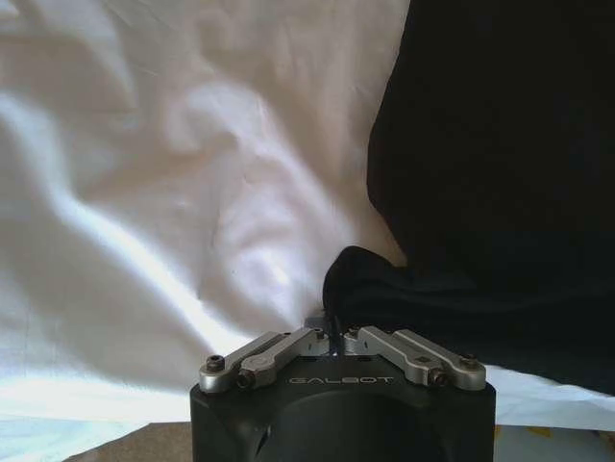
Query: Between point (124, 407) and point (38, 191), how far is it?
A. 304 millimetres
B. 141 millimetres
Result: B. 141 millimetres
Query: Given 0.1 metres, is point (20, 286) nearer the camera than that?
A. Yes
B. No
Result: B. No
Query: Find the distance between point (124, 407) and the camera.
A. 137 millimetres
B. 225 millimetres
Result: B. 225 millimetres
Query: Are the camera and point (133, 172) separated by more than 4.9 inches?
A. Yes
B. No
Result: A. Yes
